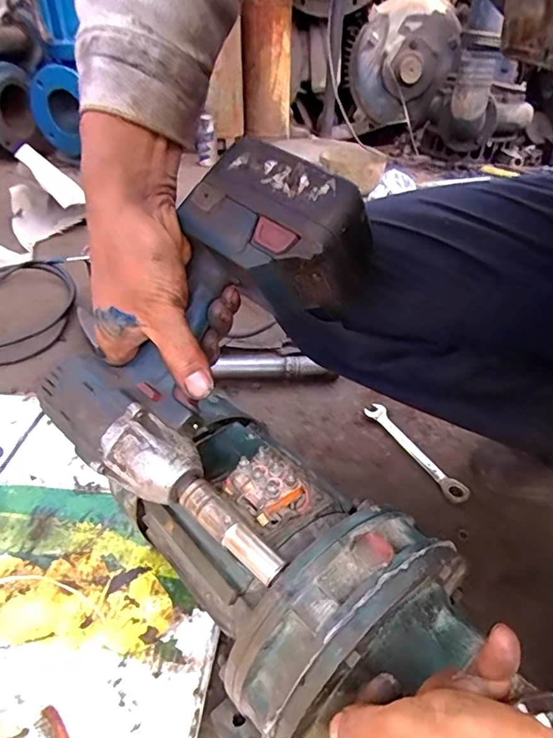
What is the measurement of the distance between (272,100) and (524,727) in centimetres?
237.5

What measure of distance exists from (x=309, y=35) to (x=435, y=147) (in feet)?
3.118

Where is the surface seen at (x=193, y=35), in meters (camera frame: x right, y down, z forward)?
(-0.053, -0.210, 0.335)

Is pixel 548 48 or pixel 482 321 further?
pixel 482 321

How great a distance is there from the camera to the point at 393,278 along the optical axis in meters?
0.407

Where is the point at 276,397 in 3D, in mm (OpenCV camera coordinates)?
(1, 43, 667)

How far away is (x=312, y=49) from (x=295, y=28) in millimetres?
144

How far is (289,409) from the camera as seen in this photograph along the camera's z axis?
2.103 feet

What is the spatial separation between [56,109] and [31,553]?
1688 millimetres

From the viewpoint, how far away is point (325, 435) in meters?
0.605

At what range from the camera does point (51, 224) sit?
1156mm

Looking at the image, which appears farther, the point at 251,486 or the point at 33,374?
the point at 33,374

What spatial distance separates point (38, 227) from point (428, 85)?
6.088ft

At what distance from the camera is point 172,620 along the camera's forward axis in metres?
0.387

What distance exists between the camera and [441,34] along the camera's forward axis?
86.68 inches

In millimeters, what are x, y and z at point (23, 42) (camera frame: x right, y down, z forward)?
(-1112, -1417, 2319)

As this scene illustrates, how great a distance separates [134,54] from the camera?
0.319 metres

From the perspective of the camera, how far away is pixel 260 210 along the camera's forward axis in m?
0.322

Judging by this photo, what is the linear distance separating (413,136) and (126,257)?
2.239m

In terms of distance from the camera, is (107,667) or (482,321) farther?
(482,321)

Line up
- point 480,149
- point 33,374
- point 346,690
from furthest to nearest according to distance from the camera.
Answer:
point 480,149 → point 33,374 → point 346,690

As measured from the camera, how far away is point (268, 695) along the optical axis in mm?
254

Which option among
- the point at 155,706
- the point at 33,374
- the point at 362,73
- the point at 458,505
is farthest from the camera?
the point at 362,73
